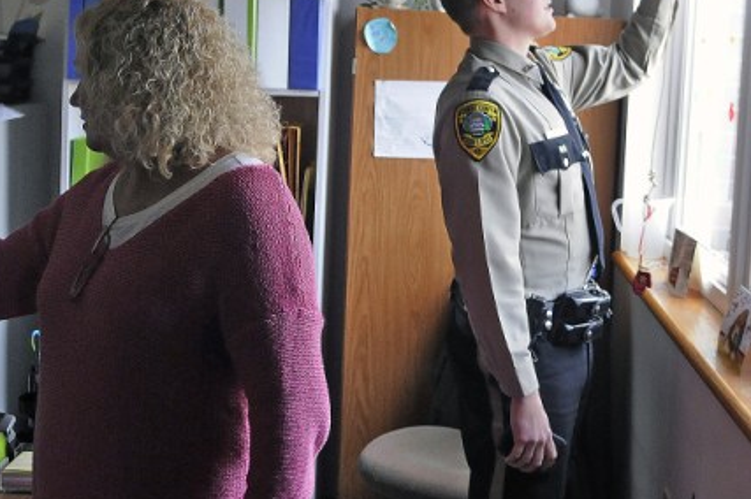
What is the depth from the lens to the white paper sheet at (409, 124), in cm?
346.1
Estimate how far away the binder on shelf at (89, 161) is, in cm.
350.4
